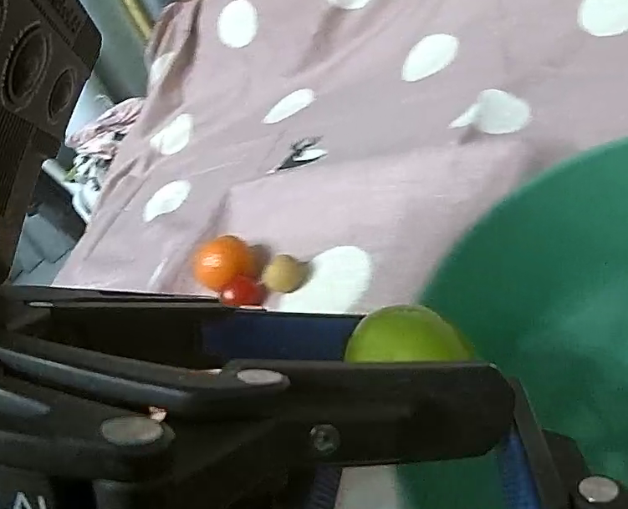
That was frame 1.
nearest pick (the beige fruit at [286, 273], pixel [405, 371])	pixel [405, 371]
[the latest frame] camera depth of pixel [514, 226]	8 inches
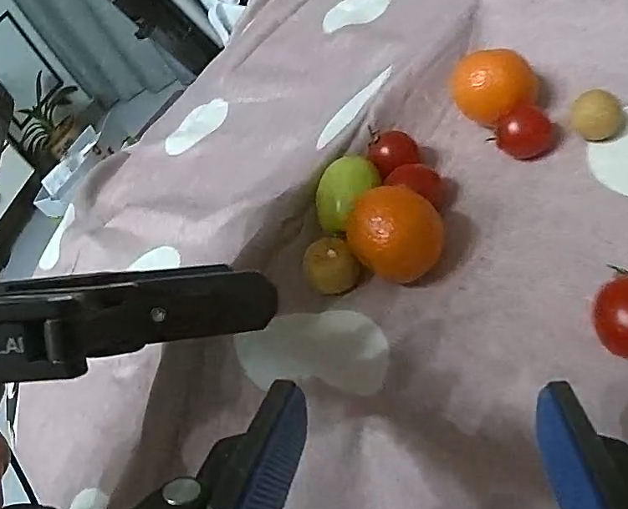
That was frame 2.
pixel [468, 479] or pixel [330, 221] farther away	pixel [330, 221]
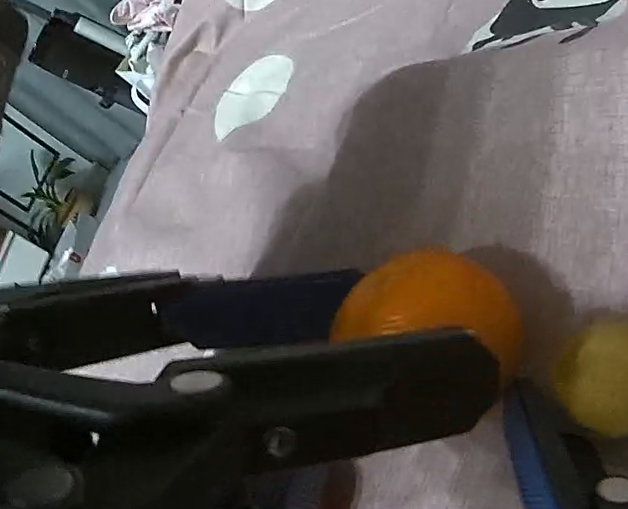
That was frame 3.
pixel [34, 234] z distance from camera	81 inches
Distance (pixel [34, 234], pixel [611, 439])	94 inches
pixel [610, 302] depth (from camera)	4 inches
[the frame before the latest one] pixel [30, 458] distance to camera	12 inches
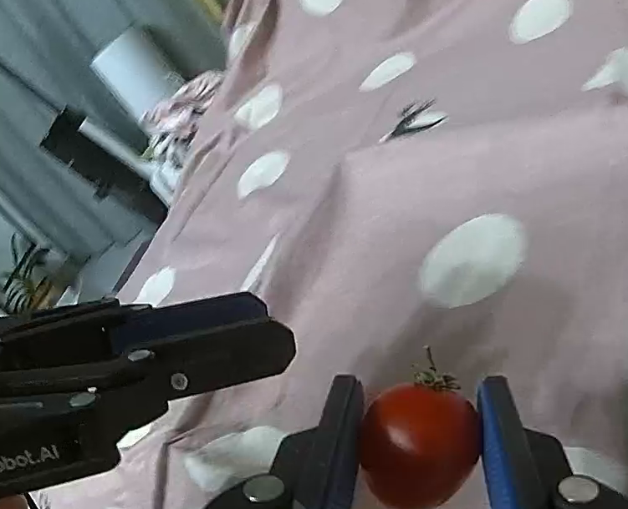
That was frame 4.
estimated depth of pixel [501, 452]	3 inches
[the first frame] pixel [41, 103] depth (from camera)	5 inches
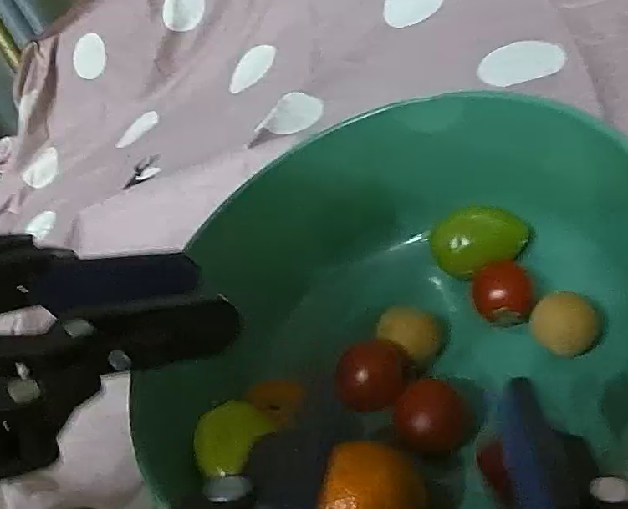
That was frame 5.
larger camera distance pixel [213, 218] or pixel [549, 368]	pixel [213, 218]
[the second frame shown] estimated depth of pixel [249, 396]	8 inches
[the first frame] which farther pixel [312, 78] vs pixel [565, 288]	pixel [312, 78]
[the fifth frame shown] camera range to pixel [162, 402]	8 inches
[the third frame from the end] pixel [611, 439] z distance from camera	4 inches
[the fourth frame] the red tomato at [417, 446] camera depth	4 inches
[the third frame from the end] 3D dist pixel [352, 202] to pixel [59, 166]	96 inches
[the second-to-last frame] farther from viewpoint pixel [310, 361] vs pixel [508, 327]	pixel [310, 361]
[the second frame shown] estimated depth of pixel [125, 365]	12 inches
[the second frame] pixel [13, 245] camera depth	77 inches
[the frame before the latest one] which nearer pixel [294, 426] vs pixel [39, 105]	pixel [294, 426]
